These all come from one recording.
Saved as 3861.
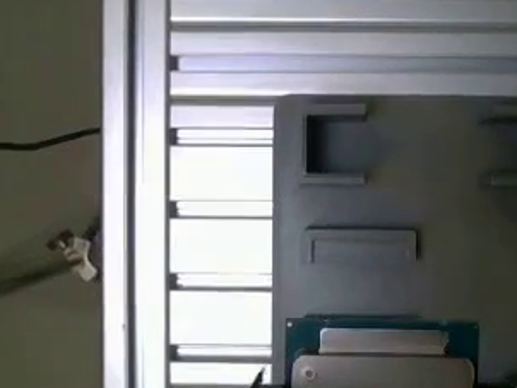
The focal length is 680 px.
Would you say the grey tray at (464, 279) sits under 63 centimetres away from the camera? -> Yes
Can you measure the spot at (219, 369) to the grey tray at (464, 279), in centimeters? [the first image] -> 14.2
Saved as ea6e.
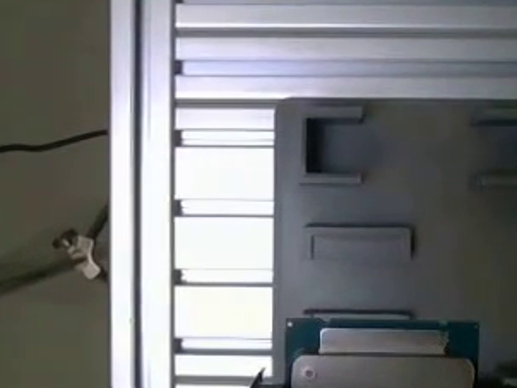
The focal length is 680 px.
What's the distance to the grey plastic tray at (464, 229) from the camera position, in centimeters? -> 36.5
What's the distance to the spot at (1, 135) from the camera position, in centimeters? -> 126.4
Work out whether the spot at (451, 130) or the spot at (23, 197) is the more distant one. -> spot at (23, 197)
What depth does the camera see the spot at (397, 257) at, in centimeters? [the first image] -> 34.7
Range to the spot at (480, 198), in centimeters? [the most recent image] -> 36.3
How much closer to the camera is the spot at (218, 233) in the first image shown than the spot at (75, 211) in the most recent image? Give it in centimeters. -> 87.4
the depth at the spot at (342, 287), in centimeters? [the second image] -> 37.3
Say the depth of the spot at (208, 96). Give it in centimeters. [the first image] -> 37.3
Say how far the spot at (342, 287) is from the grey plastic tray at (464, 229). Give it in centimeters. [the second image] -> 7.5
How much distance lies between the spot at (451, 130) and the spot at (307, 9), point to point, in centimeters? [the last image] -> 10.5
